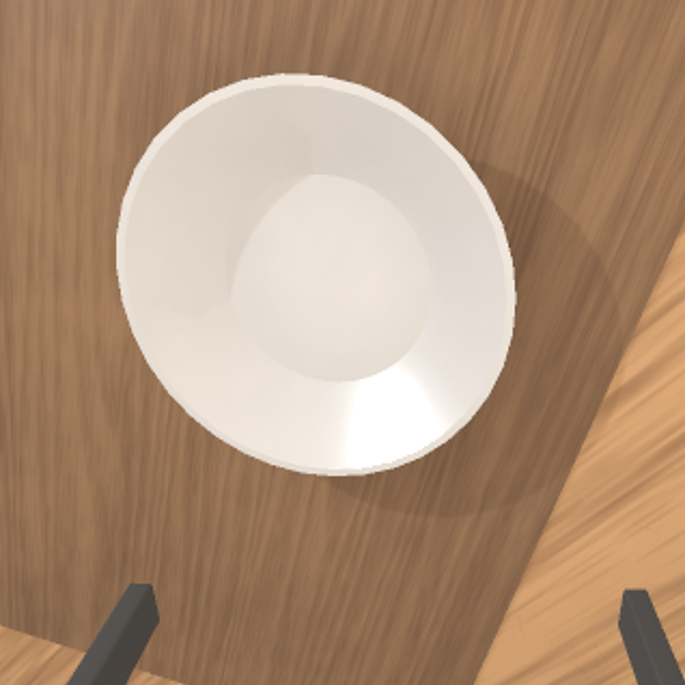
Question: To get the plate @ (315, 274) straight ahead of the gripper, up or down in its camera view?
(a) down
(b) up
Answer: b

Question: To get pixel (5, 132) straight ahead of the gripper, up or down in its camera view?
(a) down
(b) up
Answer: b

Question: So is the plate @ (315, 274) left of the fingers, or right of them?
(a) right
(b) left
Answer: b

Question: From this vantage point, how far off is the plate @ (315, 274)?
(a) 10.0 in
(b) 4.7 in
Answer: a

